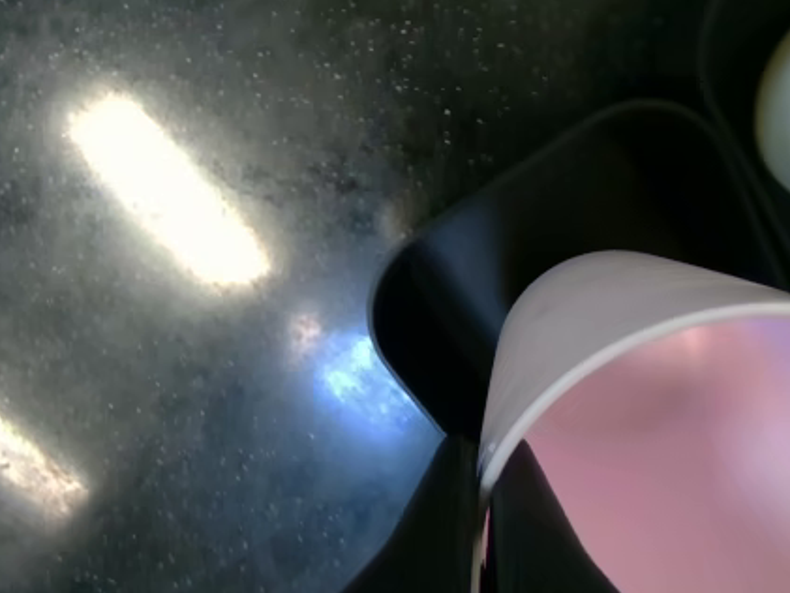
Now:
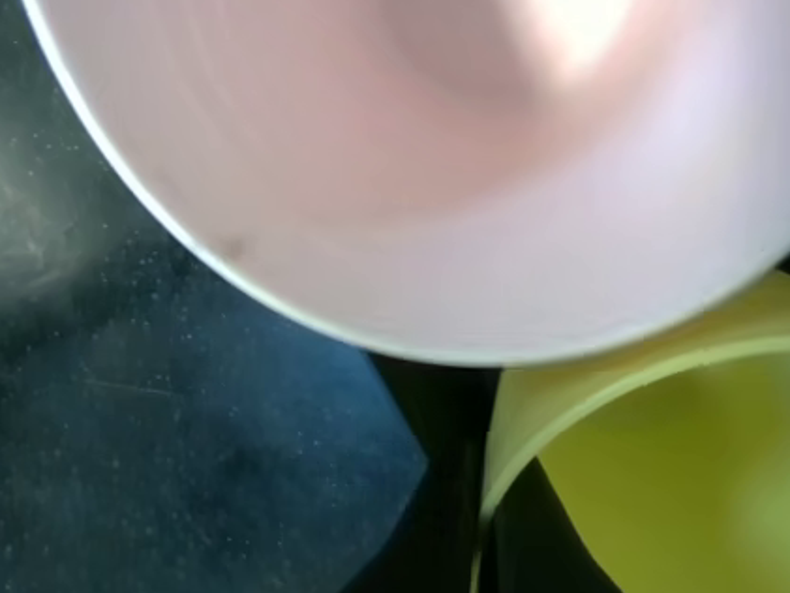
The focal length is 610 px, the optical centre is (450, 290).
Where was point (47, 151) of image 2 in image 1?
[250, 473]
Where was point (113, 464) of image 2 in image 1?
out of view
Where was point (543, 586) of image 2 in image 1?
on the gripper
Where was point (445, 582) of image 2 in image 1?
on the gripper
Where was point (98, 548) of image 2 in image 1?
out of view
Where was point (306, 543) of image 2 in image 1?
out of view
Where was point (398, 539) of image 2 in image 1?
on the gripper
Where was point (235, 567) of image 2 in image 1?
out of view
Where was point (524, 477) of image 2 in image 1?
on the gripper
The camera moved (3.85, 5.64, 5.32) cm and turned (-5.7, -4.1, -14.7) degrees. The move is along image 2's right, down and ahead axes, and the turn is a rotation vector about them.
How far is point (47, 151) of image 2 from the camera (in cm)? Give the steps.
Match in image 1: (250, 473)
Lens distortion: small
With the camera's turn undone = (250, 473) rotated by (5.7, 4.1, 14.7) degrees = (270, 358)
Shift in x = 270 - 47 = 223 px
Pixels from centre = 270 - 450 = -180 px
Depth = (focal length × move right - pixels from centre × move ahead) / shift = (610 × 3.85 - (-180) × 5.32) / 223 = (2348.5 - (-957.6)) / 223 = 3306.1 / 223 = 14.8 cm
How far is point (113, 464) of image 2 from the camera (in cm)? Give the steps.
Match in image 1: out of view, so can't triangulate
Estimated depth ≈ 18.5 cm
